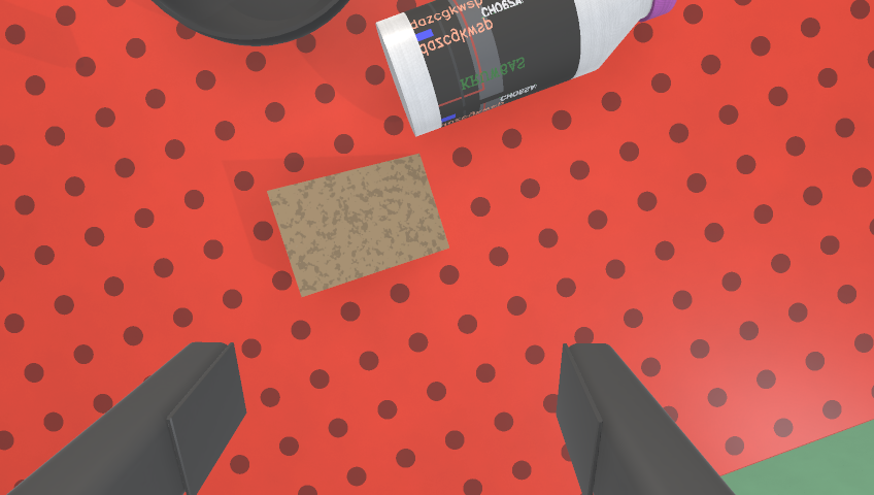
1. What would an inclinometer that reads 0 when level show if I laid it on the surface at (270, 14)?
1°
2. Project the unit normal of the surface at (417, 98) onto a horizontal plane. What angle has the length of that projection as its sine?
39°
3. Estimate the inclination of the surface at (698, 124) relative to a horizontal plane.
0°
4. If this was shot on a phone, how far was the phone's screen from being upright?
89°
